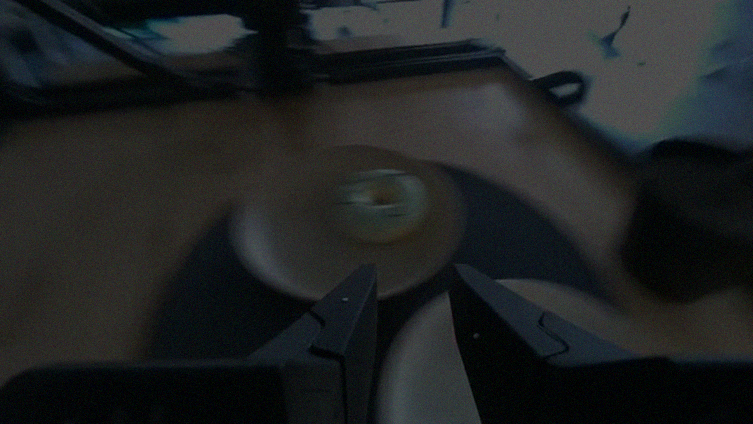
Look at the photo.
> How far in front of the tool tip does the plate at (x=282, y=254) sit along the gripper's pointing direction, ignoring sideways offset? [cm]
20.4 cm
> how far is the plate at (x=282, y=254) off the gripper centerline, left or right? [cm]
9.8 cm left
